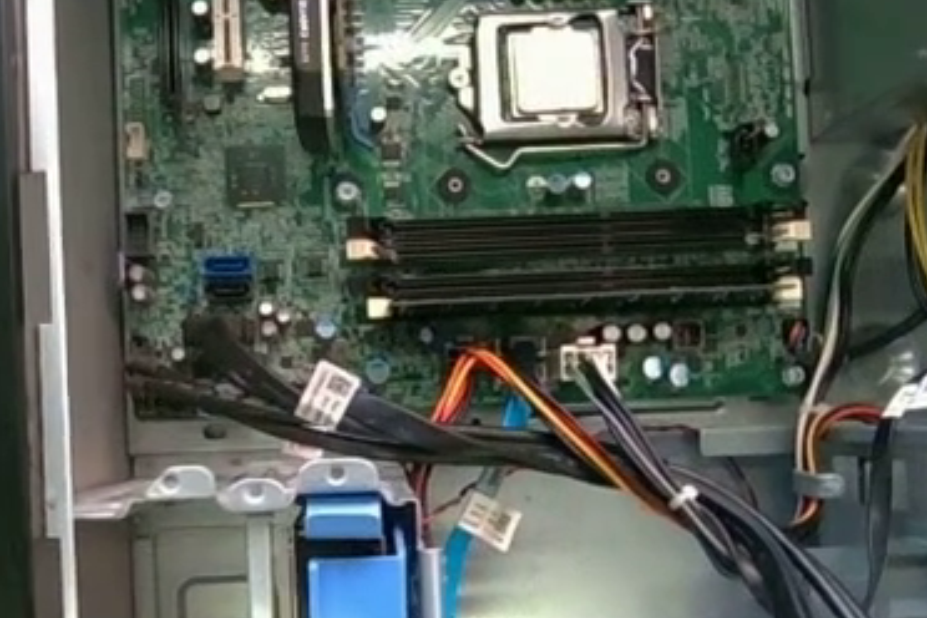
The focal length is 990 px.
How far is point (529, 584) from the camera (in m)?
0.373
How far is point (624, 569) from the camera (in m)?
0.372
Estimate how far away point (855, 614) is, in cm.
27.4
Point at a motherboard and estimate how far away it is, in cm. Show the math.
Location: (459, 61)
Opposite edges: (119, 104), (792, 93)
Apparent size = sqrt((792 - 119)**2 + (104 - 93)**2) = 673 px
Actual size ~ 24.5 cm
Distance from the camera = focal length * actual size / apparent size = 990 * 24.5 / 673 = 36.0 cm
